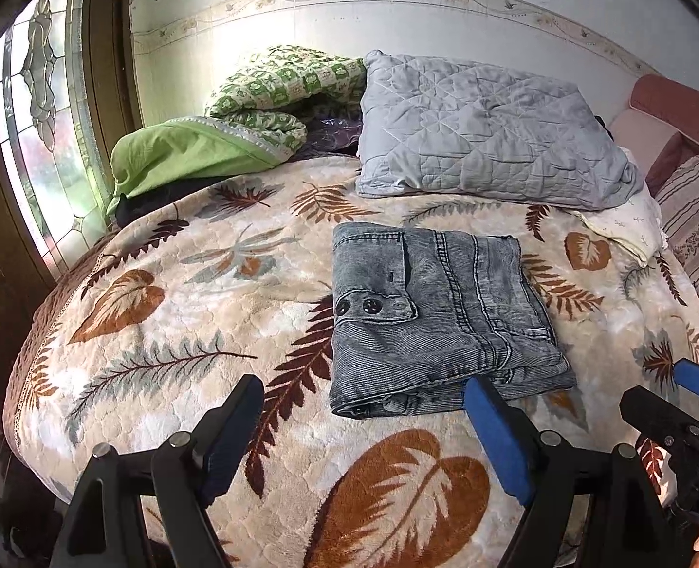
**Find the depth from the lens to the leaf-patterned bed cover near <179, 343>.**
27.6 centimeters

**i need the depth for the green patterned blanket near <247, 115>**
54.6 centimeters

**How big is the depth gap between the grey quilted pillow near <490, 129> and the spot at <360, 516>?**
30.8 centimeters

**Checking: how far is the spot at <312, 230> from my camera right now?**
44.3 centimeters

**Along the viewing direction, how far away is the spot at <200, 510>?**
4.7 centimeters

